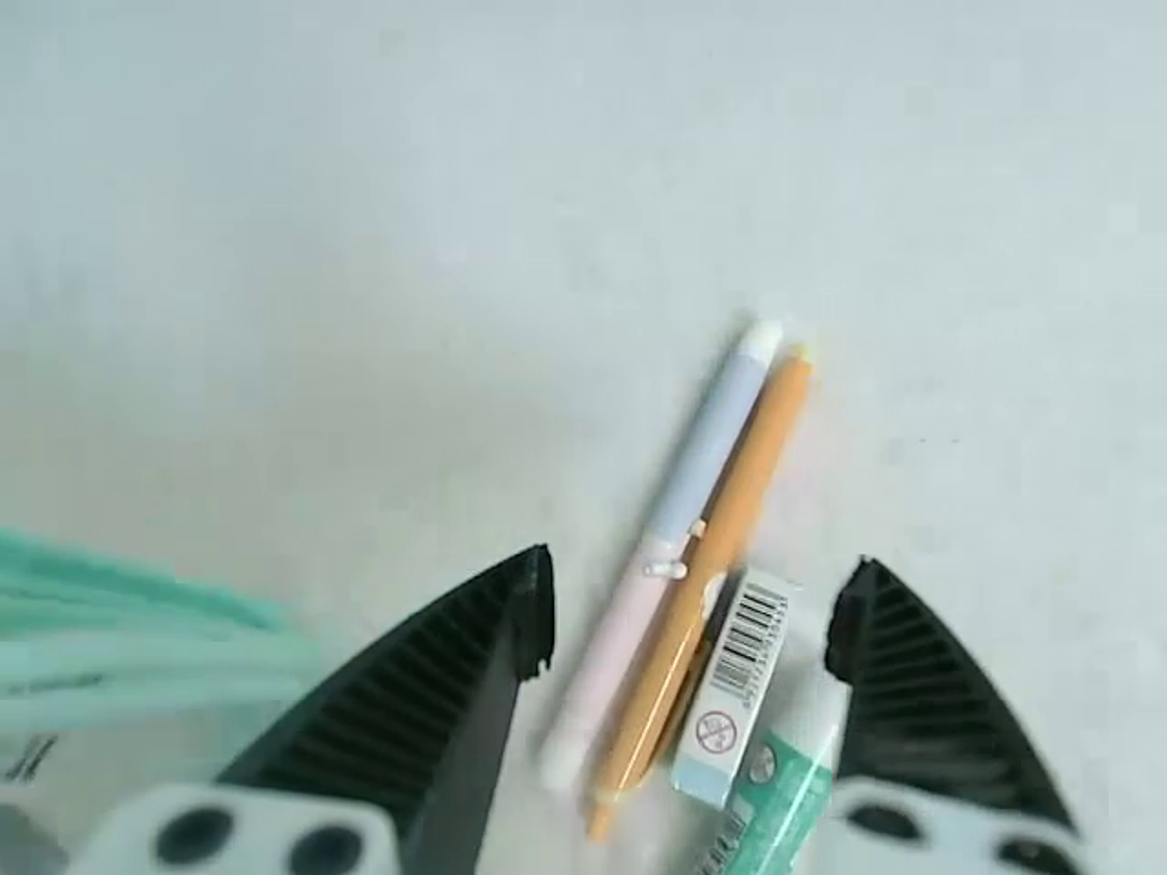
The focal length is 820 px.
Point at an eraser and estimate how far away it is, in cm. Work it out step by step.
Pixel: (730, 684)
Edge pixels: (693, 794), (774, 576)
Size in the image = √((774 - 693)² + (794 - 576)²) = 233 px
Real size ≈ 6.0 cm
Distance = focal length · real size / size in the image = 820 · 6.0 / 233 = 21.1 cm
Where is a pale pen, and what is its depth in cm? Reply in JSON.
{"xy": [684, 494], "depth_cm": 23.8}
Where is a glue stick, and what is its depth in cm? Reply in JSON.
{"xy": [775, 793], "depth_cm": 21.0}
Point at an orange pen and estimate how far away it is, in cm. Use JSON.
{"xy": [730, 529], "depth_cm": 23.0}
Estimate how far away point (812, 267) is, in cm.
25.0
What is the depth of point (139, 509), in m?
0.262
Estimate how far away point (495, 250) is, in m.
0.264
